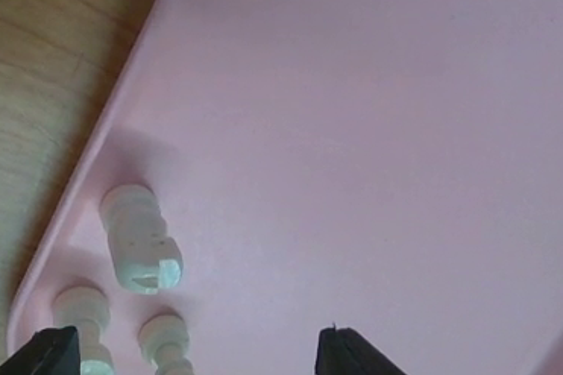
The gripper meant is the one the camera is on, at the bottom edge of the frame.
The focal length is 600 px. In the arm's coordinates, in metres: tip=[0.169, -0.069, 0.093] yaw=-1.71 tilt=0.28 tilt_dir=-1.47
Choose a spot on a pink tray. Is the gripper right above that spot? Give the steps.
Pink tray: at (399, 105)
Going straight down, the gripper lands at: (123, 176)
Error right in the image ≈ 0.087 m
Error up in the image ≈ 0.013 m
Image right, in the arm's axes = (cos(yaw), sin(yaw)) = (cos(-1.71), sin(-1.71)) = (-0.139, -0.990)
Image up, in the arm's axes = (-sin(yaw), cos(yaw)) = (0.990, -0.139)
Move = error right · image right + error up · image up = 0.087 · (-0.139, -0.990) + 0.013 · (0.990, -0.139) = (0.001, -0.088) m
Goal = tip + move = (0.169, -0.069) + (0.001, -0.088) = (0.170, -0.157) m
Length of the move = √(0.001² + (-0.088)²) = 0.088 m
Lined up (within 0.02 m)? 0.088 ≥ 0.02, so no
